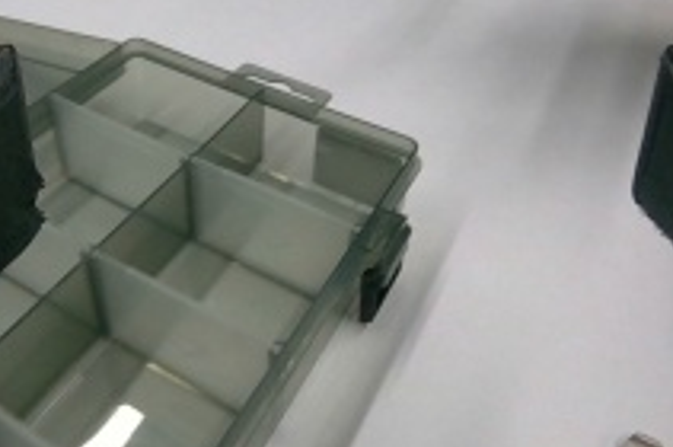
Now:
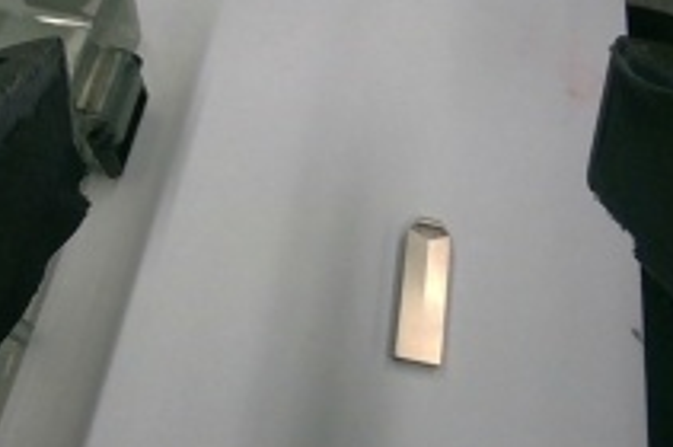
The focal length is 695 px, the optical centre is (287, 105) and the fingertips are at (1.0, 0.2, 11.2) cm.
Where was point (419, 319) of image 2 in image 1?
out of view
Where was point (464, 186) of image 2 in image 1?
out of view
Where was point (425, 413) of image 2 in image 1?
out of view
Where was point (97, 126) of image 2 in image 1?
[373, 265]
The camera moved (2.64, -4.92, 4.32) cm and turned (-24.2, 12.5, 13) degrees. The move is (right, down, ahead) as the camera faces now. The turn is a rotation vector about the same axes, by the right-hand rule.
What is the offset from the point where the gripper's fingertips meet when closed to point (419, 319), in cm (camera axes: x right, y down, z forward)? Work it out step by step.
Match in image 1: out of view, so can't triangulate
Estimated depth ≈ 17.9 cm
Right of the camera = (x - centre x) · depth / focal length = (419 - 287) · 17.9 / 695 = 3.4 cm
Down from the camera = (y - centre y) · depth / focal length = (319 - 105) · 17.9 / 695 = 5.5 cm
From the fingertips = (right, down, depth) - fingertips = (3.4, 5.5, 17.9) - (1.0, 0.2, 11.2) = (2.4, 5.3, 6.7) cm
Is that point where the fingertips would close? no
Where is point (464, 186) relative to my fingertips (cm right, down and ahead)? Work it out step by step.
Match in image 1: out of view, so can't triangulate
Estimated depth ≈ 20.1 cm
Right of the camera = (x - centre x) · depth / focal length = (464 - 287) · 20.1 / 695 = 5.1 cm
Down from the camera = (y - centre y) · depth / focal length = (186 - 105) · 20.1 / 695 = 2.3 cm
From the fingertips = (right, down, depth) - fingertips = (5.1, 2.3, 20.1) - (1.0, 0.2, 11.2) = (4.1, 2.1, 8.9) cm
Is that point where the fingertips would close? no
